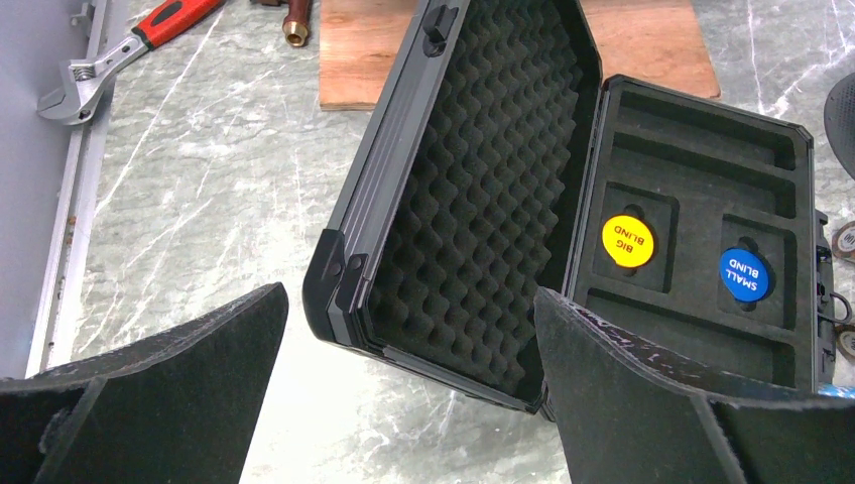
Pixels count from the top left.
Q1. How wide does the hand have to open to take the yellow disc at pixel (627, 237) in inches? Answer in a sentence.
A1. The true width of the yellow disc at pixel (627, 237) is 2.0 inches.

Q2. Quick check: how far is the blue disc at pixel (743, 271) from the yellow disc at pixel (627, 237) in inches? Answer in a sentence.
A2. The segment joining the blue disc at pixel (743, 271) and the yellow disc at pixel (627, 237) has a length of 4.2 inches.

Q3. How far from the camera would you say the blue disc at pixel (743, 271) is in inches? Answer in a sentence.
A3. The depth of the blue disc at pixel (743, 271) is 15.1 inches.

